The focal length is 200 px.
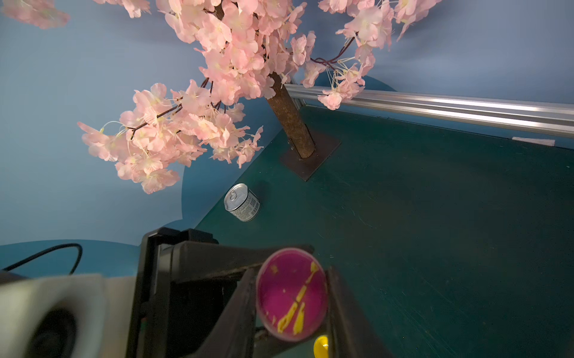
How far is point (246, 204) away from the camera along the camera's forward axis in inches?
20.08

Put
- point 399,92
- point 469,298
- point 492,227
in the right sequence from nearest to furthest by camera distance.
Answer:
1. point 469,298
2. point 492,227
3. point 399,92

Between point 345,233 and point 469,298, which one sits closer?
point 469,298

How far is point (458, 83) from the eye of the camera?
0.384 metres

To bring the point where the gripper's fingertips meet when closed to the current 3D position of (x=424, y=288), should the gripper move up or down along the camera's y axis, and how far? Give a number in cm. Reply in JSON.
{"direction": "down", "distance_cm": 11.4}

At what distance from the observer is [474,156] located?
368mm

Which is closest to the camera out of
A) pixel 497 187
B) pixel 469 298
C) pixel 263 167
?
pixel 469 298

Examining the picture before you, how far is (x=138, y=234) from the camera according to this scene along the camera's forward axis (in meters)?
0.592

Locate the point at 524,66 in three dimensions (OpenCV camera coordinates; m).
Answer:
(0.360, -0.143, 0.304)

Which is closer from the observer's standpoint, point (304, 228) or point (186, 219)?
point (304, 228)

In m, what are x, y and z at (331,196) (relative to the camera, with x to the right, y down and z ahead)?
(0.100, 0.061, 0.458)

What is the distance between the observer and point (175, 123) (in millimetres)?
288

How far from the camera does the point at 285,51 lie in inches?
13.19

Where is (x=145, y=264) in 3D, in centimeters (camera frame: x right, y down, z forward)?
(-8.7, 5.6, 12.4)

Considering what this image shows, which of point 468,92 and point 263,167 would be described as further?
point 263,167

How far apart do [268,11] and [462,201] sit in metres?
0.409

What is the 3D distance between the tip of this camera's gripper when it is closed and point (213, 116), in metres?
0.257

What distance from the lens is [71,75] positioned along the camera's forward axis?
0.410 meters

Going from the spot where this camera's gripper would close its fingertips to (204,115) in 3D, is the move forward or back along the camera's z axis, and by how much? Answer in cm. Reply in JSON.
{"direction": "forward", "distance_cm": 19.6}

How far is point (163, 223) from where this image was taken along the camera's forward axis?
0.624 meters

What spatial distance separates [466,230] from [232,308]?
1.261 feet

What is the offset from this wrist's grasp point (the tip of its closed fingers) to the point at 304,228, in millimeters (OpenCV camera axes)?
(36, 73, 348)

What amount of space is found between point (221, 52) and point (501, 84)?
46.0cm

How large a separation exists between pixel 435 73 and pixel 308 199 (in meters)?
0.356

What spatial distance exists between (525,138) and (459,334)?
0.324 meters

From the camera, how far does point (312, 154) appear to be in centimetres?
56.5

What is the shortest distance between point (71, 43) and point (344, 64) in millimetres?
531
